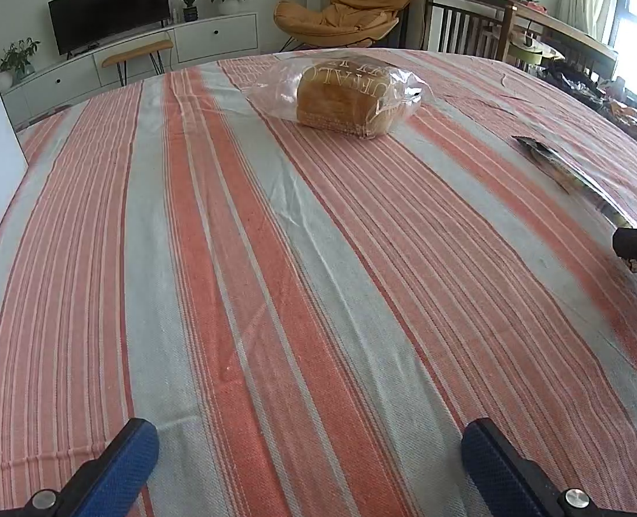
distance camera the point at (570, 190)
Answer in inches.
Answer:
9.1 in
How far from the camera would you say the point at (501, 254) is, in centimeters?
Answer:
17.0 cm
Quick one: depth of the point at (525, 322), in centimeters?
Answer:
13.9 cm
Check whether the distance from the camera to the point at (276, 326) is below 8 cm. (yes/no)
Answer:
No
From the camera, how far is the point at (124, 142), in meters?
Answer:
0.267 m
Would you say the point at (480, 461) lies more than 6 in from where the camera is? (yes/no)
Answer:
No
